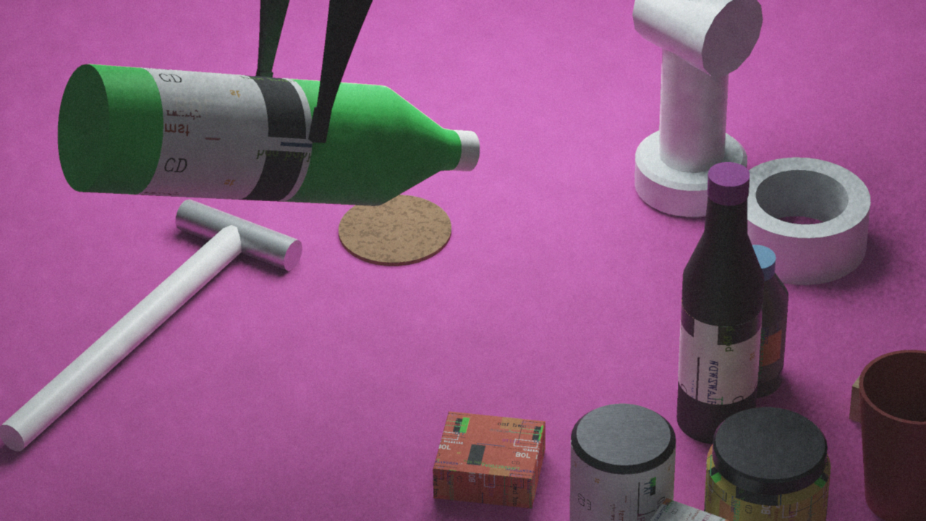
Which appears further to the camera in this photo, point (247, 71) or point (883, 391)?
point (247, 71)

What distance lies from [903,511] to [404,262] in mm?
488

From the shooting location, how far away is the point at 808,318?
224.3 cm

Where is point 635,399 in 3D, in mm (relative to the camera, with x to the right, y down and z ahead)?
(133, 108, 2166)

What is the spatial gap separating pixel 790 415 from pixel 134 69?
52.3 centimetres

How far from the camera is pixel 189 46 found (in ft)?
8.433

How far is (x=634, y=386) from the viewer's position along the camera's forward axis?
2179mm

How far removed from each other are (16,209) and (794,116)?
68.3cm

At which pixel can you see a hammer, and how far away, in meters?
[153,311], 2.225 meters

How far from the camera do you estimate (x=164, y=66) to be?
2.545m

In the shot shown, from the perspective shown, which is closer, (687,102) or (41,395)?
(41,395)

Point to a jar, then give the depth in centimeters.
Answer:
[767,468], 194.6 centimeters

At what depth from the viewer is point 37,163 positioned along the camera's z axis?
242.7cm

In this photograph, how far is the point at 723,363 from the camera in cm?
207.5

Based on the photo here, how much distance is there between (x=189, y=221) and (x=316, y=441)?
28.2 centimetres

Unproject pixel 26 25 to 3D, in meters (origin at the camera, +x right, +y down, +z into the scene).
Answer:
(-0.406, -0.218, 2.602)

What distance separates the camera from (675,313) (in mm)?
2250

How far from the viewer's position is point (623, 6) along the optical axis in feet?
8.580

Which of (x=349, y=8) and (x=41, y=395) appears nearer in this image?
(x=349, y=8)
